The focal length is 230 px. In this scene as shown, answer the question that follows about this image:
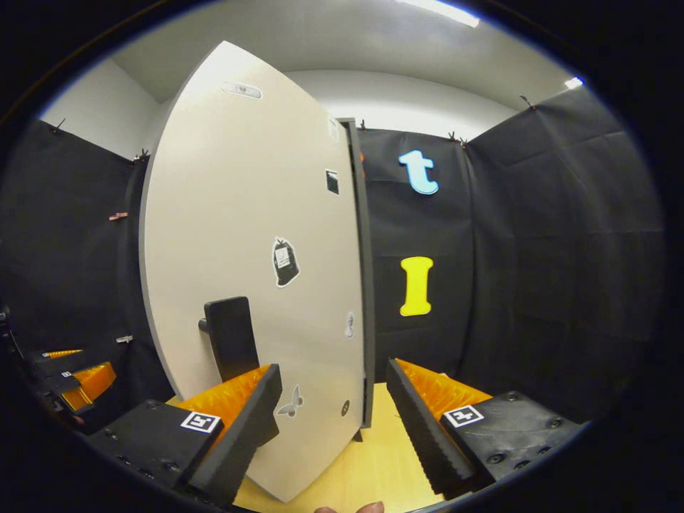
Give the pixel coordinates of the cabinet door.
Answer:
[254,285]

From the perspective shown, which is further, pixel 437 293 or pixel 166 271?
pixel 437 293

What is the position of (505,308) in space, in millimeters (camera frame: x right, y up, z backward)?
(798, -277, -872)

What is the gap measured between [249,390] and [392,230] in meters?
1.063

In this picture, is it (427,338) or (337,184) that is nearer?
(337,184)

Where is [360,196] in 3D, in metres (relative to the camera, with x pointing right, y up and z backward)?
(0.040, 0.139, -0.449)

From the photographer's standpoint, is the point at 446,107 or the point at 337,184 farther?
the point at 446,107

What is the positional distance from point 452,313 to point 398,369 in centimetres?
117.5

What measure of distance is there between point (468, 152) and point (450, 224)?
554 millimetres

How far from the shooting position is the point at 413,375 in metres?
0.115

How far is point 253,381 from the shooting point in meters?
0.112

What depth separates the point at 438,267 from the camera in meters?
1.112

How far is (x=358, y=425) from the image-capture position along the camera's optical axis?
432mm

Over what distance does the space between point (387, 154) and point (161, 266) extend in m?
1.227

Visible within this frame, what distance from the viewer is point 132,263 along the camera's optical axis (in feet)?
2.073

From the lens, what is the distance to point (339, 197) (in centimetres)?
38.7

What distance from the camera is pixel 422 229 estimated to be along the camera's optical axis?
110.8 centimetres

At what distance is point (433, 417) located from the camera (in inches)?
2.70
